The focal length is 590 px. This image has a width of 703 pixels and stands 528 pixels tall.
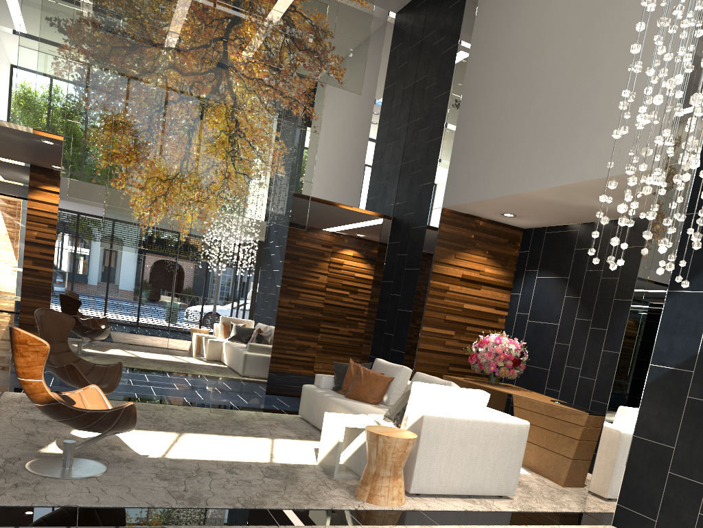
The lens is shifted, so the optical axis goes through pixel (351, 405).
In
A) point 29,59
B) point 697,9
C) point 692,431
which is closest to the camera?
point 697,9

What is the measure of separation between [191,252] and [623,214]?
4745 millimetres

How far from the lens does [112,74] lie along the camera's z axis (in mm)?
6132

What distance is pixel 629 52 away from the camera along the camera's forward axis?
16.2 ft

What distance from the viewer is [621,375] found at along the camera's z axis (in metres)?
4.74

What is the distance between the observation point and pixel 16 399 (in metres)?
5.70

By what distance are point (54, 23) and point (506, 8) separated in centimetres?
474

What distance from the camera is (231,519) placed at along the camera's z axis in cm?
356

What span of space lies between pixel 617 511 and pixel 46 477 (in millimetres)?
4147

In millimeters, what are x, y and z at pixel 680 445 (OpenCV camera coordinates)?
(2348, 281, 4232)

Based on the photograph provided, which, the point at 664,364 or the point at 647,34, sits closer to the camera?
the point at 664,364

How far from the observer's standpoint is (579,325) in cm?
691

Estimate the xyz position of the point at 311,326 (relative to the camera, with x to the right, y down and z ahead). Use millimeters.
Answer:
(-784, -1564, 11563)

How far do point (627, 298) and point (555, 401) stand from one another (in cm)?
135

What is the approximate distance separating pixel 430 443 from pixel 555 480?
1.98 metres

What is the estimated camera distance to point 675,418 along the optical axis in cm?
428

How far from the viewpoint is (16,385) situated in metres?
6.36

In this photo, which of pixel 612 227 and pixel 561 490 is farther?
pixel 612 227

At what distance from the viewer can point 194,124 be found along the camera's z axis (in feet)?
21.4

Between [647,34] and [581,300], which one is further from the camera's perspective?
[581,300]

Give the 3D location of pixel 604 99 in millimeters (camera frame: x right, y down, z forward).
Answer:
(2198, -2664, 5143)

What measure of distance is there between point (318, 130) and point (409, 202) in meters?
1.72

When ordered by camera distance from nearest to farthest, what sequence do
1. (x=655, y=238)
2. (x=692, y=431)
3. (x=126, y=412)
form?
(x=126, y=412), (x=692, y=431), (x=655, y=238)
